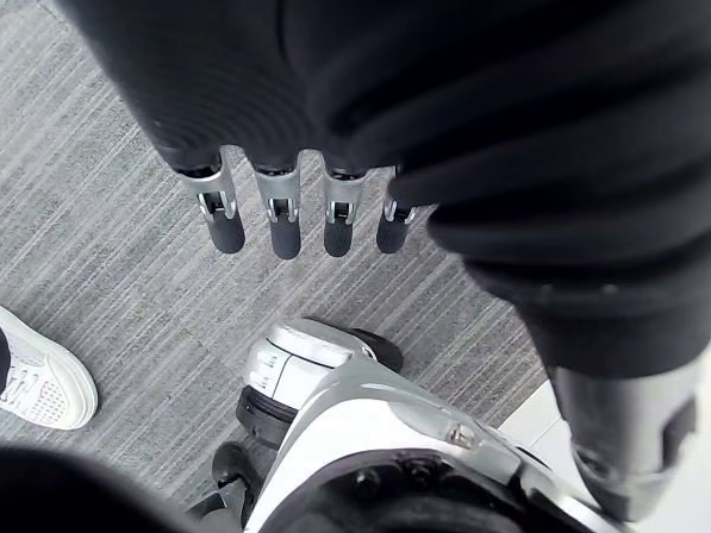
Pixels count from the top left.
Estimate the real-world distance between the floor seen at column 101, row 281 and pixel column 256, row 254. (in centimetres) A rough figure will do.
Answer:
22
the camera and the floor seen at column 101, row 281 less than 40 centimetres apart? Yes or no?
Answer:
No.
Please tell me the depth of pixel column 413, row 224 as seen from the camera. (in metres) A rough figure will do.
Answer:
0.50
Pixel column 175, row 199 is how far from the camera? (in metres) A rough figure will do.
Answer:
0.51
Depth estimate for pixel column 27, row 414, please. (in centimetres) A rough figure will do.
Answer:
51
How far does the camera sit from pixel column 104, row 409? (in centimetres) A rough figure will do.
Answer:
53
